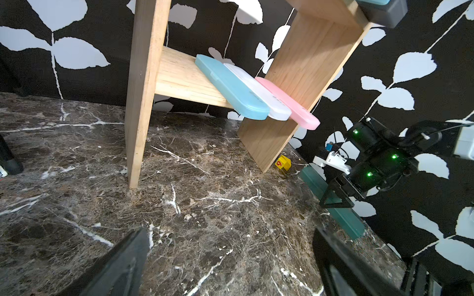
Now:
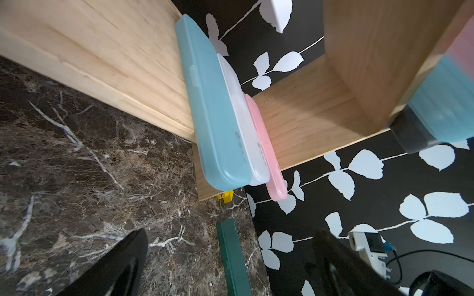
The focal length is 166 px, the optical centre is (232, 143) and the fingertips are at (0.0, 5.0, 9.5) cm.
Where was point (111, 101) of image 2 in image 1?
[187, 97]
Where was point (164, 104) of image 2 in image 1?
[207, 92]
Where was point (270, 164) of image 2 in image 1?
[292, 106]
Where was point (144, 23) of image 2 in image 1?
[183, 68]
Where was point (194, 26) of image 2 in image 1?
[204, 56]
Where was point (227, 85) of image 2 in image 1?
[236, 74]
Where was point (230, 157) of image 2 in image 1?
[249, 100]
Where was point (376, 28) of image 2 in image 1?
out of view
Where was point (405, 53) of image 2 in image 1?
out of view
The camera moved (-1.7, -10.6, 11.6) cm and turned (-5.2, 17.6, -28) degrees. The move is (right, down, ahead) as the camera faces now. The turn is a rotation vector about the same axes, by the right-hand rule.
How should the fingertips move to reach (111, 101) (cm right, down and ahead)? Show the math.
Same point in image 1: (187, 97)
Lens distortion: small
With the camera's turn undone = (187, 97) rotated by (5.2, -17.6, 28) degrees = (162, 42)
Parallax in y = 42 - 101 = -59 px
Pixels from centre = 42 - 143 = -101 px
Depth = (focal length * move down - pixels from centre * move ahead) / parallax = (166 * (-10.6) - (-101) * 11.6) / (-59) = (-1759.6 - (-1171.6)) / (-59) = -588 / (-59) = 10.0 cm
Right of the camera = (x - centre x) * depth / focal length = (111 - 232) * 10.0 / 166 = -7.3 cm
Down from the camera = (y - centre y) * depth / focal length = (101 - 143) * 10.0 / 166 = -2.5 cm
Offset = (right, down, depth) - fingertips = (-7.3, -2.5, 10.0) - (0.0, 5.0, 9.5) = (-7.3, -7.5, 0.5) cm
Between the fingers? no
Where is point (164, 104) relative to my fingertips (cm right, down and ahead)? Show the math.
Same point in image 1: (207, 92)
Lens distortion: small
With the camera's turn undone = (207, 92) rotated by (5.2, -17.6, 28) degrees = (186, 51)
Parallax in y = 51 - 104 = -53 px
Pixels from centre = 51 - 143 = -92 px
Depth = (focal length * move down - pixels from centre * move ahead) / parallax = (166 * (-10.6) - (-92) * 11.6) / (-53) = (-1759.6 - (-1067.2)) / (-53) = -692.4 / (-53) = 13.1 cm
Right of the camera ~ -5.3 cm
Down from the camera ~ -2.9 cm
Offset = (right, down, depth) - fingertips = (-5.3, -2.9, 13.1) - (0.0, 5.0, 9.5) = (-5.3, -7.9, 3.6) cm
Between the fingers? no
